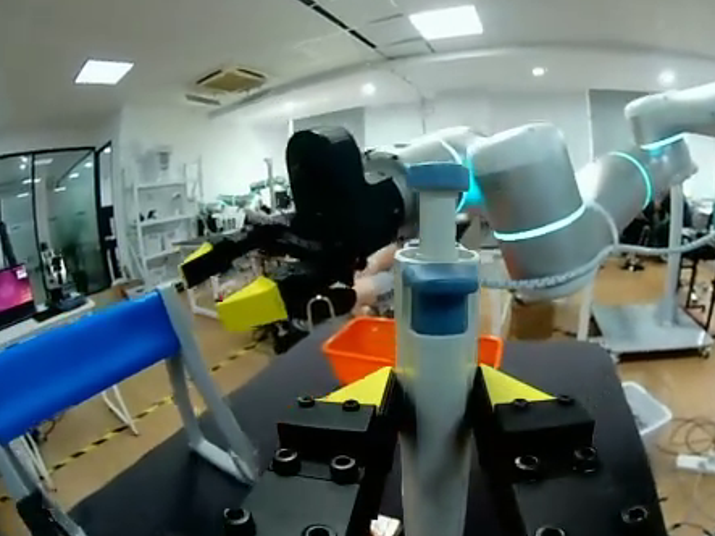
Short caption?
Robot arms at work in a lab
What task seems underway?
Handling a pale tube-like object with a gripper
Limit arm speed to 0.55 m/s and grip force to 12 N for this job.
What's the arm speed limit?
0.55 m/s
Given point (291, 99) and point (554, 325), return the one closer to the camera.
point (554, 325)
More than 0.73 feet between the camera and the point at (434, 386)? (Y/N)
N
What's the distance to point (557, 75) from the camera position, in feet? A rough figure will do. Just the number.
11
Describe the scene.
A black gripper with yellow parts holds an upright pale tube-like object with blue parts over a dark table. Another robot arm with glowing cyan rings and a black gripper reaches in, near an orange bin and a blue panel on a grey frame. Behind them is a bright room with shelves, a glass partition and other equipment.
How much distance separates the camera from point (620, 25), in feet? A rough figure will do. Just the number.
6
